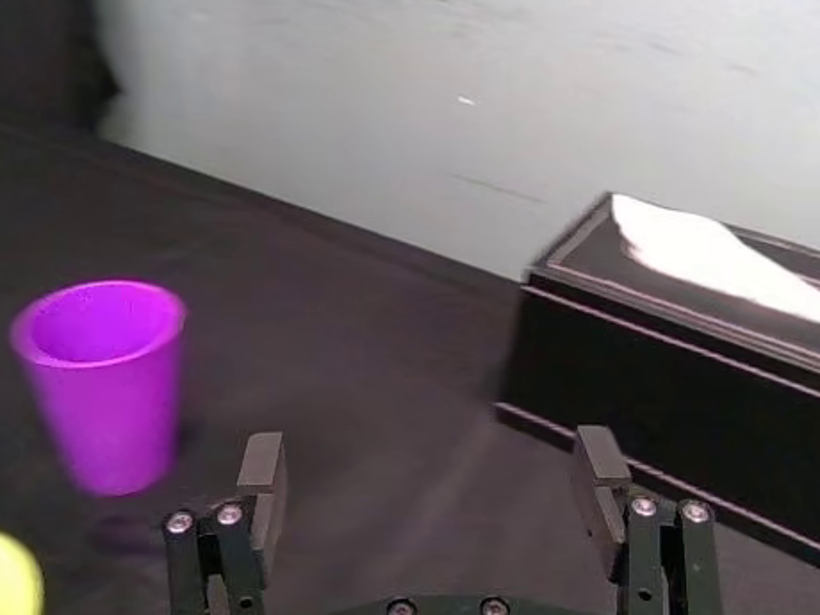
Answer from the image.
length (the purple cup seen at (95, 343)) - 9.3 centimeters
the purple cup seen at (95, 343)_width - 5.9 centimeters
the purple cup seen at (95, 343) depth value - 32.6 centimeters
